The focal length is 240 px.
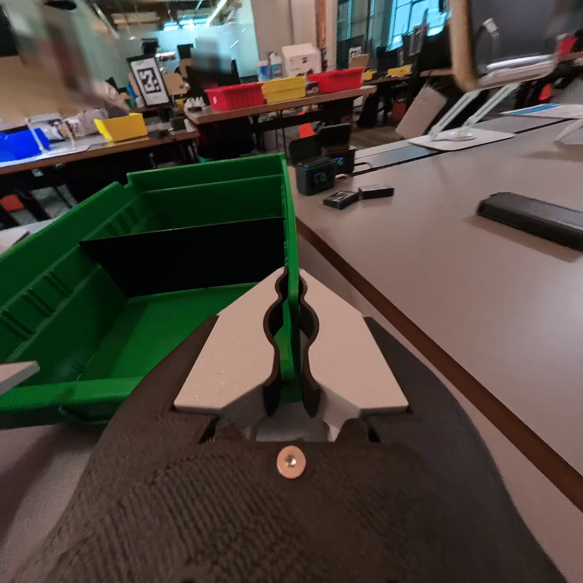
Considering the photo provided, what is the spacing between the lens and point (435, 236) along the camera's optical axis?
331 mm

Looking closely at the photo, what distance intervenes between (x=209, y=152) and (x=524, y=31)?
5.531ft

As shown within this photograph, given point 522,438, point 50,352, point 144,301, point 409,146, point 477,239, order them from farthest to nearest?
point 409,146 → point 477,239 → point 144,301 → point 50,352 → point 522,438

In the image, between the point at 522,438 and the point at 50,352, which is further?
the point at 50,352

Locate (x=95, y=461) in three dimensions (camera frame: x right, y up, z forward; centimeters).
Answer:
(-4.3, -3.7, 5.3)

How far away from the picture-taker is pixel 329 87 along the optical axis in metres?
1.628

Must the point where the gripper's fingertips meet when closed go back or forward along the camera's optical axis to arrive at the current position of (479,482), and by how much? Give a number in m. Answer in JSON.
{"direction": "back", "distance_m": 0.102}

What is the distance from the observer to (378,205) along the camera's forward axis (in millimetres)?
422

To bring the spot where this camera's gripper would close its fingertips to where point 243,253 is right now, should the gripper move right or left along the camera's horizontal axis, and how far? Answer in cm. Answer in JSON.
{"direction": "left", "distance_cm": 5.0}

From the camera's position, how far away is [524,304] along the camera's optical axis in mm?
226

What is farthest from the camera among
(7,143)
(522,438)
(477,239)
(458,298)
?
(7,143)

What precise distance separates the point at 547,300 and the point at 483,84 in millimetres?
543

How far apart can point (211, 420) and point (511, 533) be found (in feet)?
0.205

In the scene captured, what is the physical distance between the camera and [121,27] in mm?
4612

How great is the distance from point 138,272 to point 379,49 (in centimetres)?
643.0

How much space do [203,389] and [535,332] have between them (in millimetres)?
264

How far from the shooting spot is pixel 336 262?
316mm

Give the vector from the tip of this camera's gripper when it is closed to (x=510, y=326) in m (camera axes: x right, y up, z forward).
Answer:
(0.187, -0.045, 0.057)

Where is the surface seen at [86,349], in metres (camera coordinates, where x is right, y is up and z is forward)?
(-0.184, -0.052, 0.220)

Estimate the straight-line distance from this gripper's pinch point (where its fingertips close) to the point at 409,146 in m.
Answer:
0.723

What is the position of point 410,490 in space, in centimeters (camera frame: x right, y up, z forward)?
(2.2, -3.7, 4.6)

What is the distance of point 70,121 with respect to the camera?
154.7cm

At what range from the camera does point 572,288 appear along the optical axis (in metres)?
0.235

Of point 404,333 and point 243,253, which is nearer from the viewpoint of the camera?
point 404,333

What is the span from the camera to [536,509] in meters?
0.125

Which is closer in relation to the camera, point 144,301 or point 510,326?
point 510,326

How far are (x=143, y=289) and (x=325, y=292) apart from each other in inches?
9.63
